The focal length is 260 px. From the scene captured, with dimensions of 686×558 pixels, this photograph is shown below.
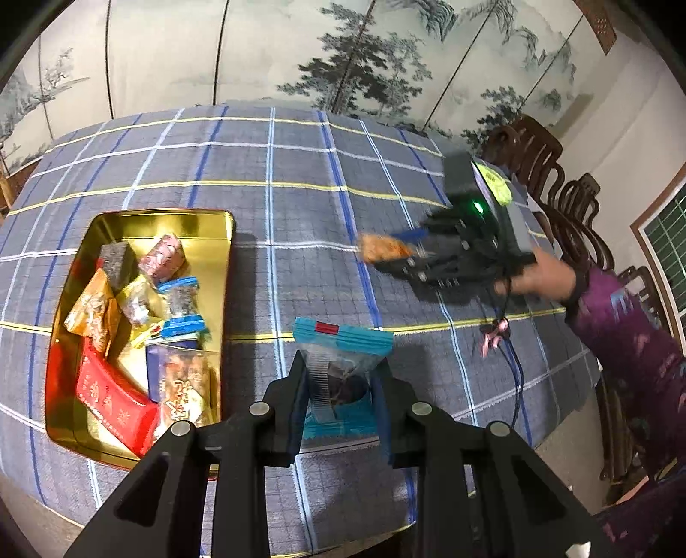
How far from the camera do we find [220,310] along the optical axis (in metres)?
0.238

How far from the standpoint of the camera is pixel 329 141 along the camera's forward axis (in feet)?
1.421

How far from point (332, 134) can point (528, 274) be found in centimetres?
42.0

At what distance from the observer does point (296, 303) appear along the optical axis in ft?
0.869

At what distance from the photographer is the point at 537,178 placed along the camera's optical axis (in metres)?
1.227

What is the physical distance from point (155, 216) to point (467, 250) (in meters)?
0.329

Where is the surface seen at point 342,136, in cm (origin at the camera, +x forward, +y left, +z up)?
(46.0, -0.2, 30.9)

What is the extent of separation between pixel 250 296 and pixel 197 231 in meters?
0.095

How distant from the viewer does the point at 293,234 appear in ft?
1.004

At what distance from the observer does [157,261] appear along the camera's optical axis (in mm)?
206

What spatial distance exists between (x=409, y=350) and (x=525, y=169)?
160.1cm

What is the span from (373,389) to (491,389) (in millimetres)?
273

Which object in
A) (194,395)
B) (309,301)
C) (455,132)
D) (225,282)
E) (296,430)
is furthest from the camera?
(455,132)

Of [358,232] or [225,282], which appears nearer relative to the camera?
[225,282]

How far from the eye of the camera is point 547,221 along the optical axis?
0.867 meters

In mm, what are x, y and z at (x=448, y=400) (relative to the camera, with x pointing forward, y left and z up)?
(260, -119, -121)

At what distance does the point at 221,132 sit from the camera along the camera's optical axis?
0.373 metres

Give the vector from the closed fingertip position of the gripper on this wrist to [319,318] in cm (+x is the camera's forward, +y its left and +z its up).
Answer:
(13.3, 2.2, 0.8)

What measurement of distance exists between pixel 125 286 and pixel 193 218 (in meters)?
0.099

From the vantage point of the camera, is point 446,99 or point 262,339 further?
point 446,99

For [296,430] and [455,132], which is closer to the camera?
[296,430]

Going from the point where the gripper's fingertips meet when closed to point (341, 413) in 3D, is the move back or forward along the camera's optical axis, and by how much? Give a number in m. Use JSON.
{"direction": "back", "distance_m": 0.026}

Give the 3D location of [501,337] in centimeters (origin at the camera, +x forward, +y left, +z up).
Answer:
(32.8, -23.2, -6.6)

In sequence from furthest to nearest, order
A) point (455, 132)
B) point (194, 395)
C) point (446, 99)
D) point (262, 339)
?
point (455, 132) → point (446, 99) → point (262, 339) → point (194, 395)

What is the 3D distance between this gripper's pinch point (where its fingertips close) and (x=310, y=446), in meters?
0.126

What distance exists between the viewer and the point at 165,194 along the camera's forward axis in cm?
28.0

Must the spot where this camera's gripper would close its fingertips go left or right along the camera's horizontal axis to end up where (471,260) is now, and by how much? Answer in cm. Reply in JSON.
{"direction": "right", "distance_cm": 13.3}
